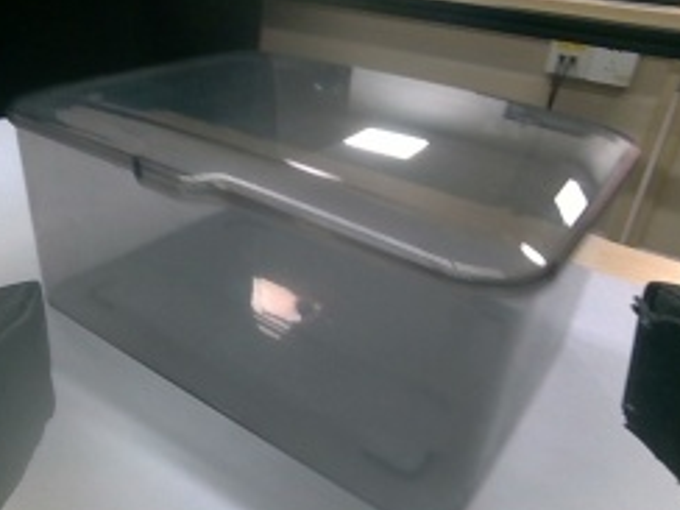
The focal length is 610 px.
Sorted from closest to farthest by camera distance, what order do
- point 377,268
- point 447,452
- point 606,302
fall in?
point 377,268 → point 447,452 → point 606,302

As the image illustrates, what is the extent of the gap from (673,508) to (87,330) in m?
0.250

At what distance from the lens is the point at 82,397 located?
239mm

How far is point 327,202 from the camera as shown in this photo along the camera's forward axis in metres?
0.179

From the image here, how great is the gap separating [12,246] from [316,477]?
0.233 metres

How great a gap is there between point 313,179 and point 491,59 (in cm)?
135.6

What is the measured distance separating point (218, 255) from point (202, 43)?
133.5 centimetres

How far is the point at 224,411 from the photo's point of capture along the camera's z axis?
23.8cm

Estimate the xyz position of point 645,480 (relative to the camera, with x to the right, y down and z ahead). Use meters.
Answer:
(0.114, 0.085, 0.237)

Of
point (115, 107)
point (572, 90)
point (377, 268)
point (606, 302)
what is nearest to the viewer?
point (377, 268)

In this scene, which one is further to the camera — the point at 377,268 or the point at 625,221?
the point at 625,221

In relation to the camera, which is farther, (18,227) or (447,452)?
(18,227)

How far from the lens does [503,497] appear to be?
221 millimetres

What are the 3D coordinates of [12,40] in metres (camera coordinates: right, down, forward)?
(-0.633, -0.416, 1.115)

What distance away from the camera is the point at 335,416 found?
0.203 m

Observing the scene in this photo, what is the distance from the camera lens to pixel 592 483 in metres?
0.232

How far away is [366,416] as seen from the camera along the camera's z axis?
0.195 m

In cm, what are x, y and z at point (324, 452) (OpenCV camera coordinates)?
(-0.6, 7.0, 21.3)

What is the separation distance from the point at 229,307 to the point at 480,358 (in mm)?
88

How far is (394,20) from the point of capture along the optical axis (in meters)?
1.503

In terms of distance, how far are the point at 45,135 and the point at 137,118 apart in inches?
1.51

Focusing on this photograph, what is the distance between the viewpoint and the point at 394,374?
0.600 feet

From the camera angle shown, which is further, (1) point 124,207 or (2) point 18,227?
(2) point 18,227
